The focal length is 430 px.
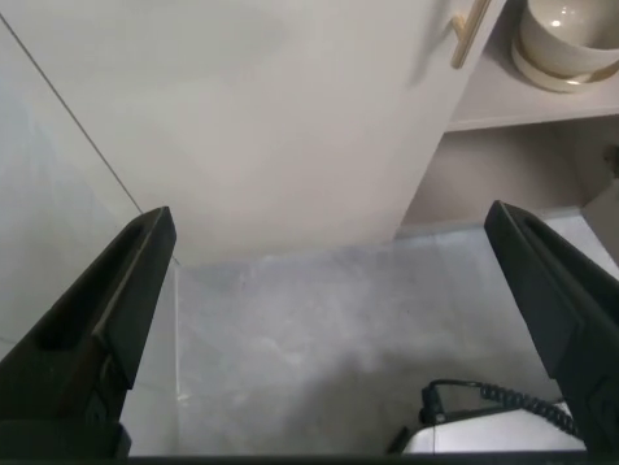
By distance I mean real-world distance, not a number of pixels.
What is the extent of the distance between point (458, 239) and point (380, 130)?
49.8 centimetres

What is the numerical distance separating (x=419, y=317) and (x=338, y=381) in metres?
0.203

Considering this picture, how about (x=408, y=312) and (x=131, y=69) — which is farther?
(x=408, y=312)

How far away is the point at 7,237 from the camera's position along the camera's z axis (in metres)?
0.328

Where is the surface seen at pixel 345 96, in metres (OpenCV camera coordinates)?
(0.036, -0.135, 0.427)

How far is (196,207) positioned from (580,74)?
53.2 cm

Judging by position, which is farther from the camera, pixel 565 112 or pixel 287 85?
pixel 565 112

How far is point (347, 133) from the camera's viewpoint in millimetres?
480

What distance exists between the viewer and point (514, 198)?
0.798 meters

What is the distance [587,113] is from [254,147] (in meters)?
0.437

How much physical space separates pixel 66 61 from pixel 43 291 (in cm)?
20.1

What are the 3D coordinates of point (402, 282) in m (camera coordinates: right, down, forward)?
(0.188, 0.101, 0.862)

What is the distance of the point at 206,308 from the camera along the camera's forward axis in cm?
81.6

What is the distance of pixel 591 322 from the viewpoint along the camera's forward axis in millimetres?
81

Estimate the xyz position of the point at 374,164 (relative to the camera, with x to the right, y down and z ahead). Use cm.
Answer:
(8.3, -8.8, 55.0)

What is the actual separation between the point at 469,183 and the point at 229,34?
1.947 ft

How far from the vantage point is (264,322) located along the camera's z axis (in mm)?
814

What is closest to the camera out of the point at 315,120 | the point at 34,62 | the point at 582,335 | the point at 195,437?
the point at 582,335

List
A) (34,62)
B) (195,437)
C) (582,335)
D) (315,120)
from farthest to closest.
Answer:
1. (195,437)
2. (315,120)
3. (34,62)
4. (582,335)

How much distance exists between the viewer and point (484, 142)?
0.837 meters

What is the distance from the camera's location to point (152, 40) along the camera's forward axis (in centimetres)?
33.1

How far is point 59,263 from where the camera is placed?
40.8cm

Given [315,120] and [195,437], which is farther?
[195,437]
